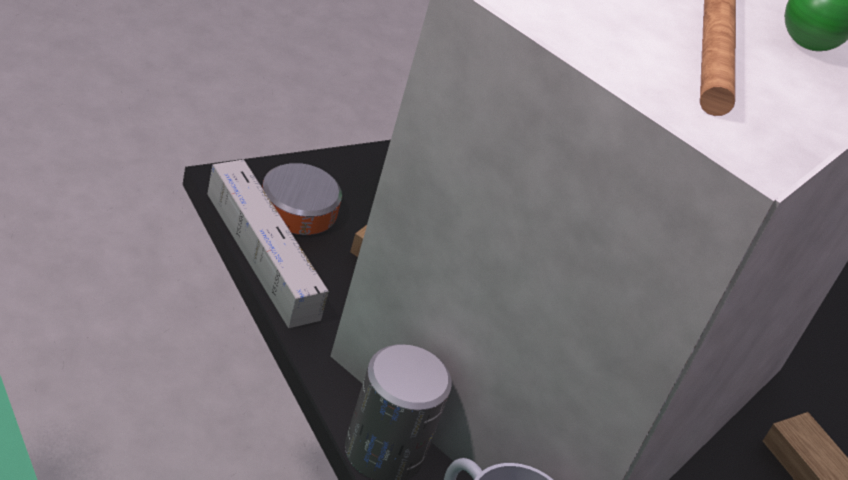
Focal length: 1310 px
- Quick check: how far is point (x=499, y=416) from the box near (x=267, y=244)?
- About 0.31 m.
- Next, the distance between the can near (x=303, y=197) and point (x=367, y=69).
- About 1.60 m.
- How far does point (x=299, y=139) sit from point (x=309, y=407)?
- About 1.52 m.
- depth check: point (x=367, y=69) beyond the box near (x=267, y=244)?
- Yes.
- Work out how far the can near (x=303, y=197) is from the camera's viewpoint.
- About 1.38 m.
